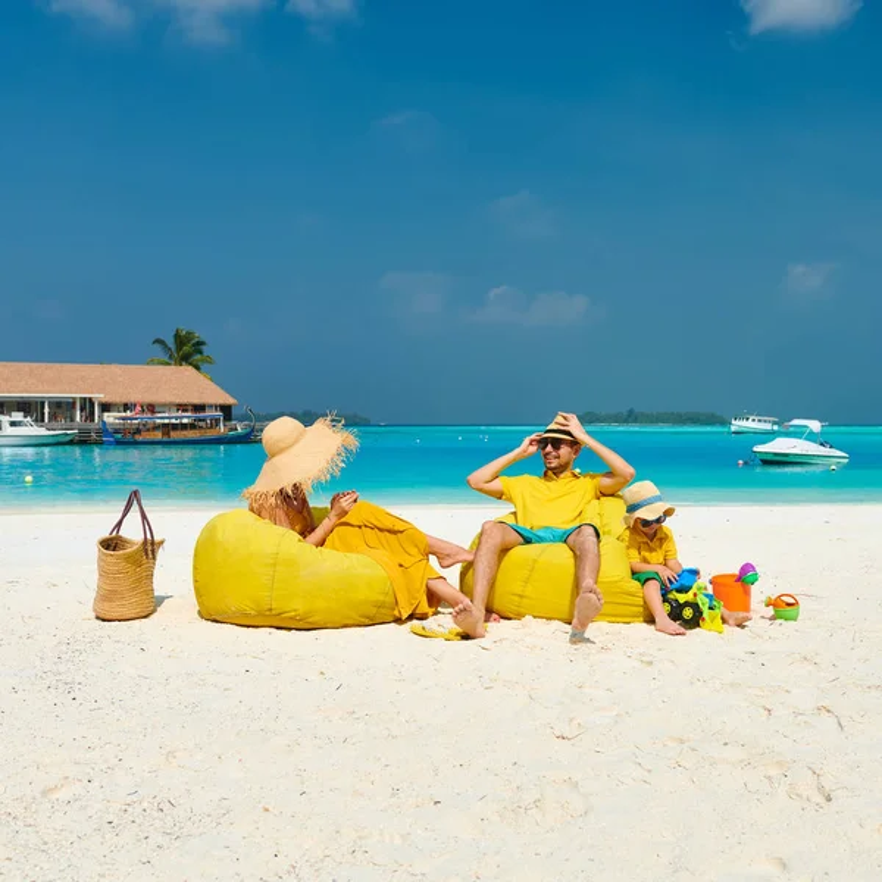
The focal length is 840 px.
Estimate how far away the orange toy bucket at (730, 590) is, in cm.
531.2
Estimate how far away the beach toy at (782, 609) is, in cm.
516.8
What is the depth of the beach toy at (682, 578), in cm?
506.1
